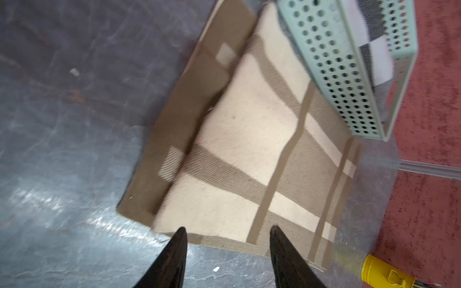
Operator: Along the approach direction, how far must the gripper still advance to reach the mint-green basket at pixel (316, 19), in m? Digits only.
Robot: 0.217
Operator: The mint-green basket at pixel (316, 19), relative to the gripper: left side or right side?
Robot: right
